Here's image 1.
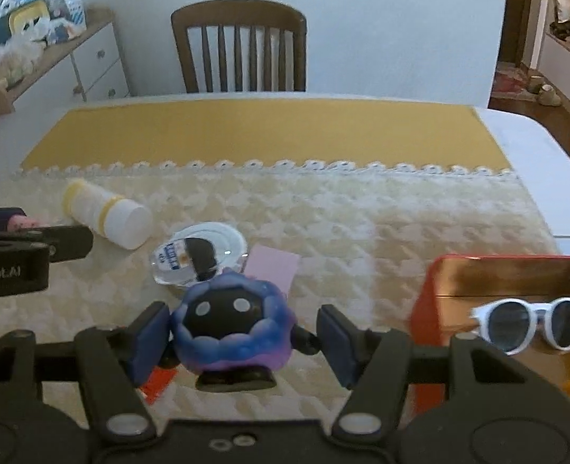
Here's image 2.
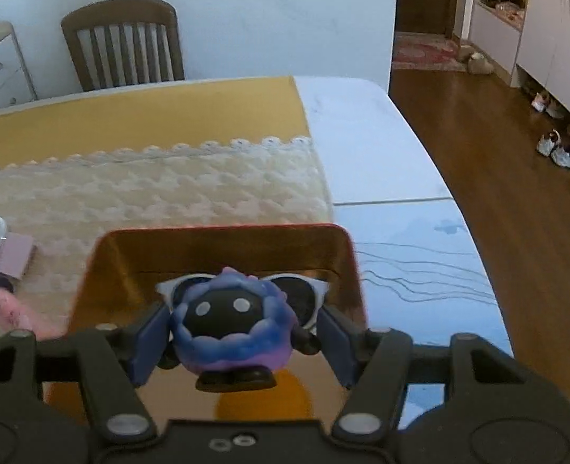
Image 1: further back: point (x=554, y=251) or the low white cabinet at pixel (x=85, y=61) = the low white cabinet at pixel (x=85, y=61)
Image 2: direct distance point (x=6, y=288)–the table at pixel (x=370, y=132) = 41 cm
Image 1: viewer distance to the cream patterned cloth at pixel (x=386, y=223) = 38 cm
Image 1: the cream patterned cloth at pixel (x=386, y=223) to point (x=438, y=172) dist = 11 cm
